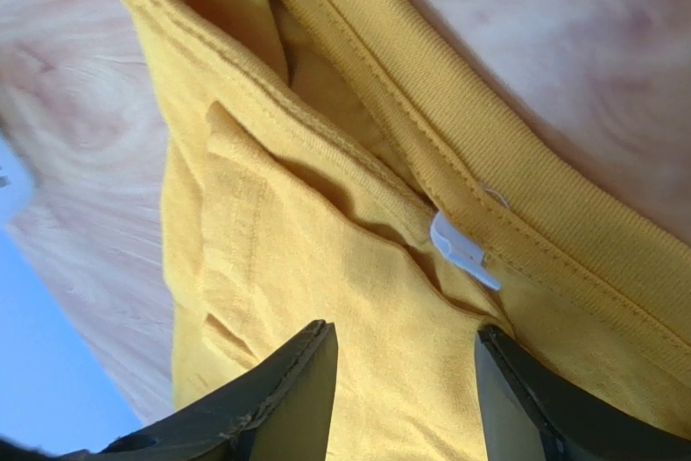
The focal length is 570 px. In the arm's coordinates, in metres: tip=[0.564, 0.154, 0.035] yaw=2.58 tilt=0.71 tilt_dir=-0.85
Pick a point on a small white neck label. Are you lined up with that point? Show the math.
Small white neck label: pixel (462, 249)
Where the gripper would land if it went straight down: (410, 319)
Gap right in the image ≈ 0.015 m
Gap up in the image ≈ 0.032 m
Image right, in the arm's axes = (cos(yaw), sin(yaw)) = (cos(2.58), sin(2.58)) = (-0.846, 0.533)
Image up, in the arm's axes = (-sin(yaw), cos(yaw)) = (-0.533, -0.846)
Move = gap right × image right + gap up × image up = 0.015 × (-0.846, 0.533) + 0.032 × (-0.533, -0.846) = (-0.030, -0.019) m
New position = tip + move = (0.564, 0.154) + (-0.030, -0.019) = (0.534, 0.135) m
Length of the move = √((-0.030)² + (-0.019)²) = 0.036 m
Lined up (within 0.02 m)? 0.036 ≥ 0.02, so no
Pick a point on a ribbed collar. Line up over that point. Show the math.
Ribbed collar: pixel (591, 249)
Where the gripper would land if it went straight down: (410, 319)
Gap right in the image ≈ 0.040 m
Gap up in the image ≈ 0.040 m
Image right, in the arm's axes = (cos(yaw), sin(yaw)) = (cos(2.58), sin(2.58)) = (-0.846, 0.533)
Image up, in the arm's axes = (-sin(yaw), cos(yaw)) = (-0.533, -0.846)
Move = gap right × image right + gap up × image up = 0.040 × (-0.846, 0.533) + 0.040 × (-0.533, -0.846) = (-0.055, -0.013) m
New position = tip + move = (0.564, 0.154) + (-0.055, -0.013) = (0.509, 0.141) m
Length of the move = √((-0.055)² + (-0.013)²) = 0.057 m
Already lined up (within 0.02 m)? 0.057 ≥ 0.02, so no
